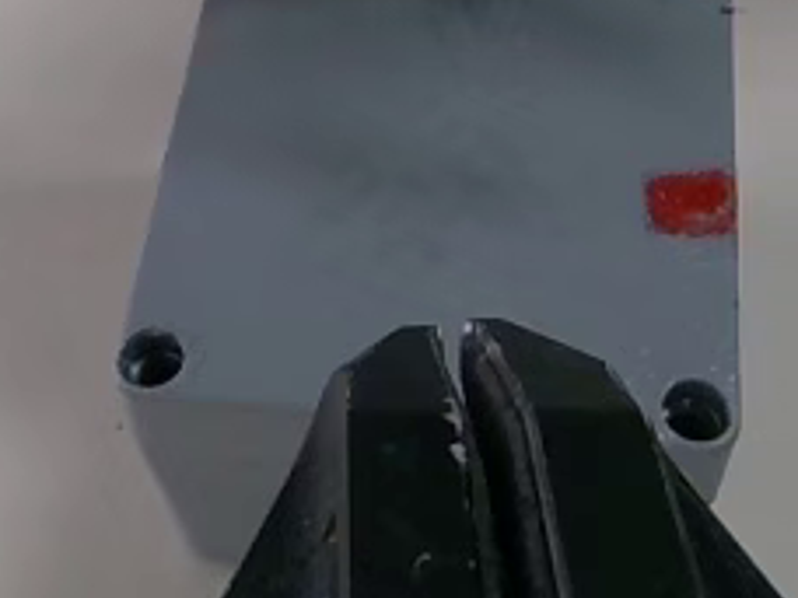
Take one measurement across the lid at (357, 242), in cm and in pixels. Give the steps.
Actual size ≈ 6.8 cm
Edges: (146, 246), (737, 235)
Size in the image = √((737 − 146)² + (246 − 235)²) = 591 px
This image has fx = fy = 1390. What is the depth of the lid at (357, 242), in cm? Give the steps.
Depth = focal length × actual size ÷ size in the image = 1390 × 6.8 ÷ 591 = 16.0 cm
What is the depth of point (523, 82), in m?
0.17
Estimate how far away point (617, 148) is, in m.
0.17
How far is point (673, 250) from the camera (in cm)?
15.7
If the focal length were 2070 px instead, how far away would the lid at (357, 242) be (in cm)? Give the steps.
Depth = focal length × actual size ÷ size in the image = 2070 × 6.8 ÷ 591 = 23.8 cm
